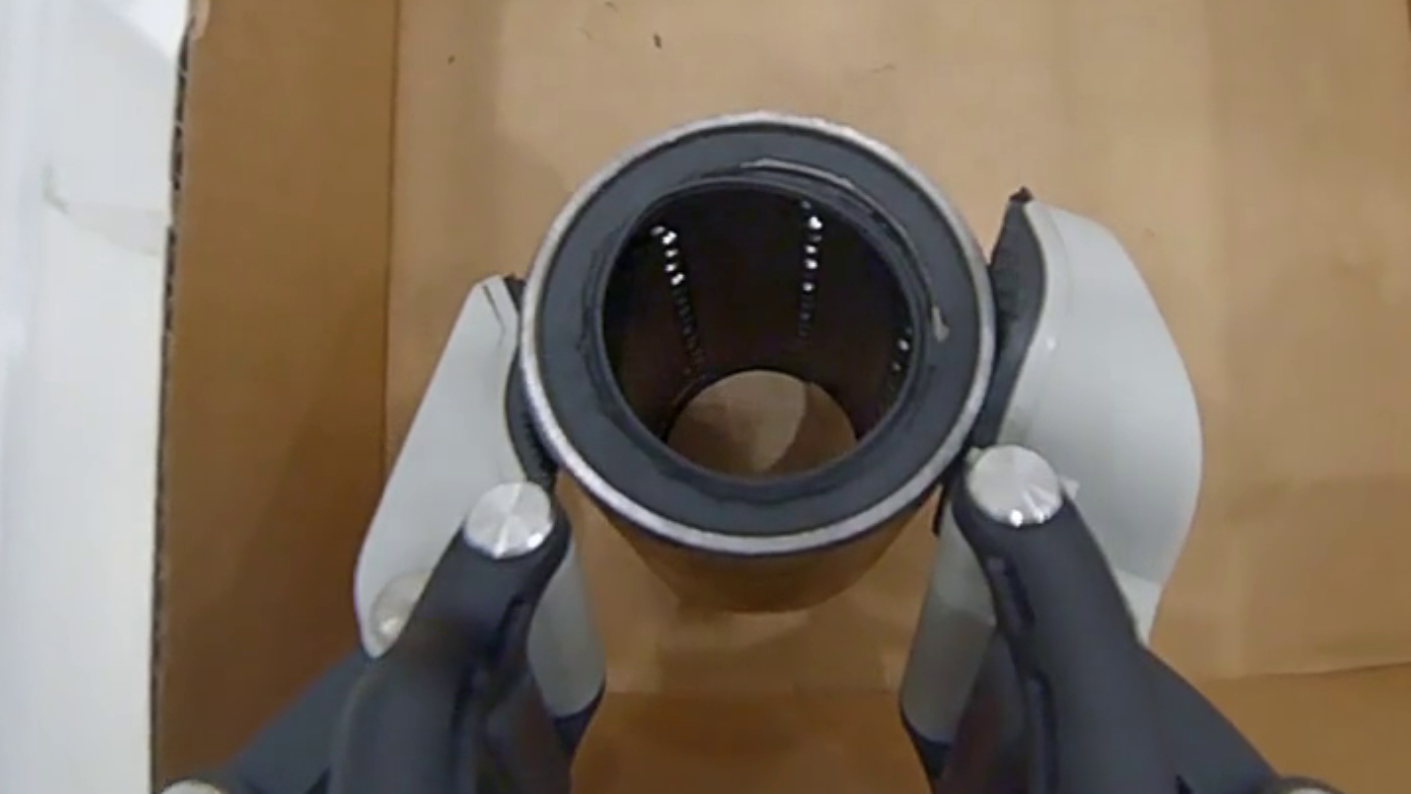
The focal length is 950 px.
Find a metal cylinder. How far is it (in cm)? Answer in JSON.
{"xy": [752, 315], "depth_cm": 14.3}
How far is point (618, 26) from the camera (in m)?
0.18
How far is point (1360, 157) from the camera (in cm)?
18.1
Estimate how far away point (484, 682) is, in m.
0.08
